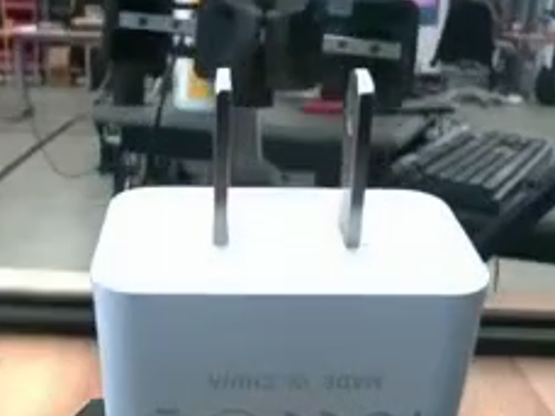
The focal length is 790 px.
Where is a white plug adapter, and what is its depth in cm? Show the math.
Location: (283, 412)
Endpoints: (105, 406), (458, 406)
Apparent span = 458 - 105 = 353 px
Real span ~ 3.4 cm
Distance from the camera = focal length * real span / apparent span = 790 * 3.4 / 353 = 7.6 cm
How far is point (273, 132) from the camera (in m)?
1.002
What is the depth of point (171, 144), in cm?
108.9
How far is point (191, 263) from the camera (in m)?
0.072
